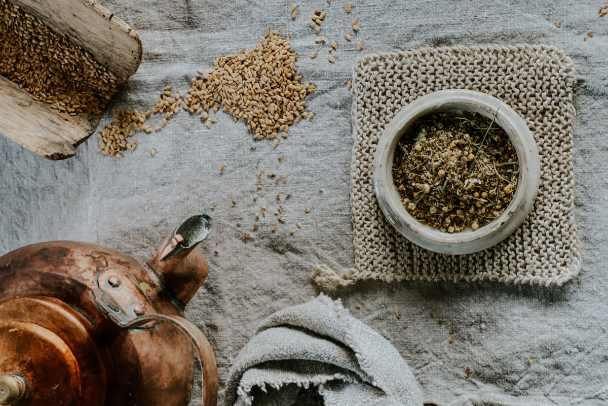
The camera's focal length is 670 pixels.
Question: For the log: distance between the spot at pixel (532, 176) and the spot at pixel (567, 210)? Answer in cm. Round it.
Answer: about 4 centimetres

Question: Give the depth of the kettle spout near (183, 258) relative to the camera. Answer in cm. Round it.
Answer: about 38 centimetres

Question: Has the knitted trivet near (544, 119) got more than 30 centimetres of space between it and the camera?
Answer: yes

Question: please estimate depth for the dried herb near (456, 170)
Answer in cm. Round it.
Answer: about 41 centimetres

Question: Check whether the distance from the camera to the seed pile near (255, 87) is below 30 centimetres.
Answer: no

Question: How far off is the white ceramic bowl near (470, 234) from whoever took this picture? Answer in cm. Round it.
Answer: about 41 centimetres

